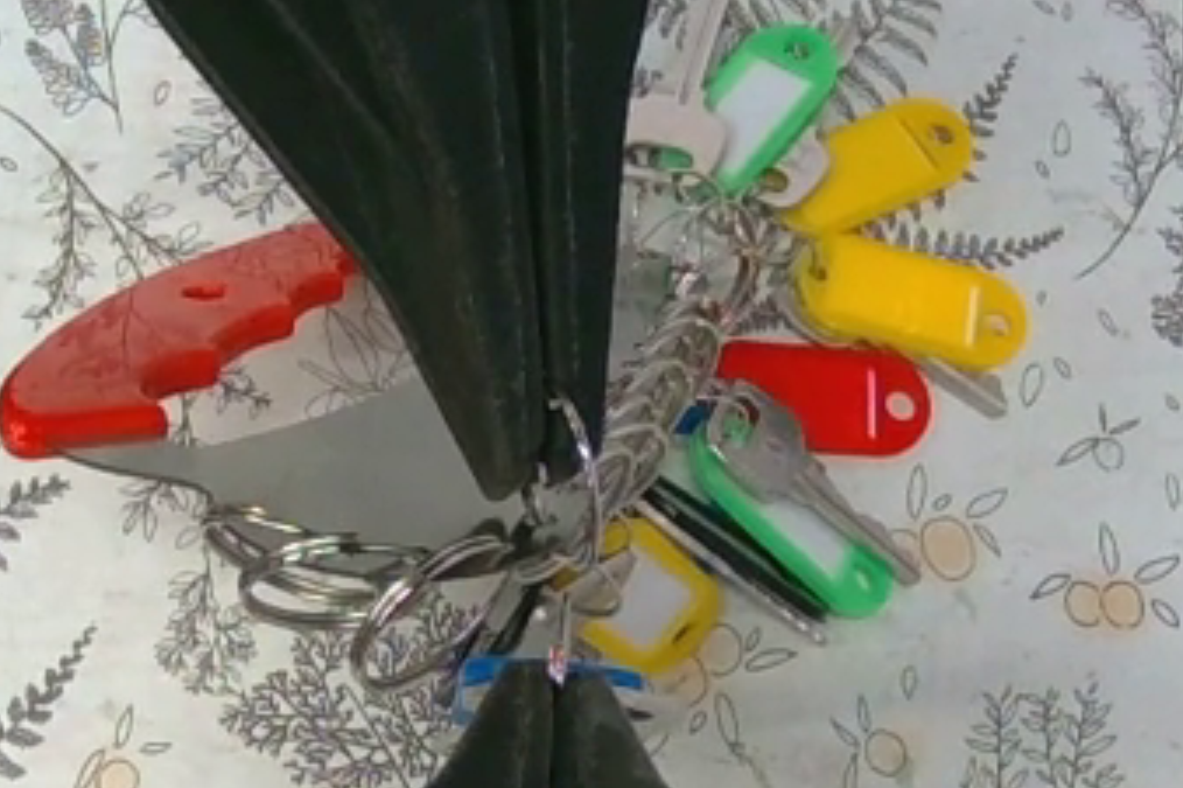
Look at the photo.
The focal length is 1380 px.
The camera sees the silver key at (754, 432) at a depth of twenty-six centimetres.
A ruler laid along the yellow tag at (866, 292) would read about five centimetres.
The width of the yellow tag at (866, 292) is two centimetres.
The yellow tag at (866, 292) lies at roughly twenty-eight centimetres from the camera.
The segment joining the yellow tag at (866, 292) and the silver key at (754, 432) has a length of four centimetres.
